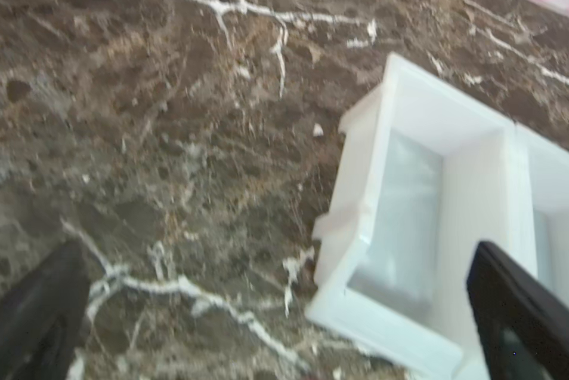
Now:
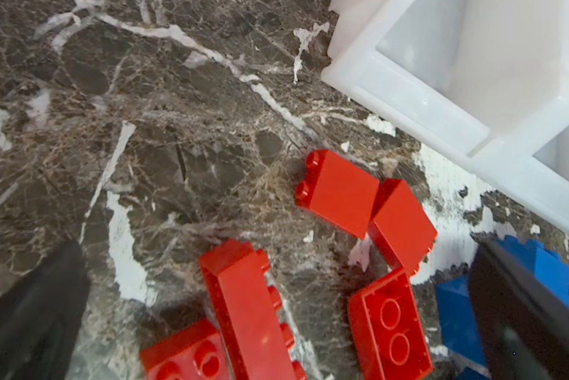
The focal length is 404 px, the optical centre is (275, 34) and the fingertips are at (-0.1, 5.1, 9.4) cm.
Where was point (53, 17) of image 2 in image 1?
[89, 288]
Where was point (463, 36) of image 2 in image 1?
[439, 240]
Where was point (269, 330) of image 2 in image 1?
out of view
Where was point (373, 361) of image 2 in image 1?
out of view
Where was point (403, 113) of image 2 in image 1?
[380, 344]
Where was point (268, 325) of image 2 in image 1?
out of view
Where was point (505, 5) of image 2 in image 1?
[467, 212]
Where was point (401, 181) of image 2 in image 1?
out of view
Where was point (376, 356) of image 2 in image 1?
out of view
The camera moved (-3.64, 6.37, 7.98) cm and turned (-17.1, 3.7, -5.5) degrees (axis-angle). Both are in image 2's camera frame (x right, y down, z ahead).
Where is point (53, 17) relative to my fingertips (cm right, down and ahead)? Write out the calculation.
In image 1: (89, 288)
Lens distortion: small, but non-square pixels can throw off triangulation
Depth by eye ≈ 19.1 cm
Right of the camera = (x - centre x) * depth / focal length = (53 - 275) * 19.1 / 404 = -10.5 cm
Down from the camera = (y - centre y) * depth / focal length = (17 - 34) * 19.1 / 404 = -0.8 cm
Offset = (right, down, depth) - fingertips = (-10.5, -0.8, 19.1) - (-0.1, 5.1, 9.4) = (-10.4, -5.9, 9.7) cm
Between the fingers? no
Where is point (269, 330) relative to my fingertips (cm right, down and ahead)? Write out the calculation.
In image 1: out of view, so can't triangulate
Depth by eye ≈ 17.2 cm
Right of the camera ≈ -0.3 cm
Down from the camera ≈ 11.8 cm
Offset = (right, down, depth) - fingertips = (-0.3, 11.8, 17.2) - (-0.1, 5.1, 9.4) = (-0.2, 6.7, 7.8) cm
Between the fingers? no
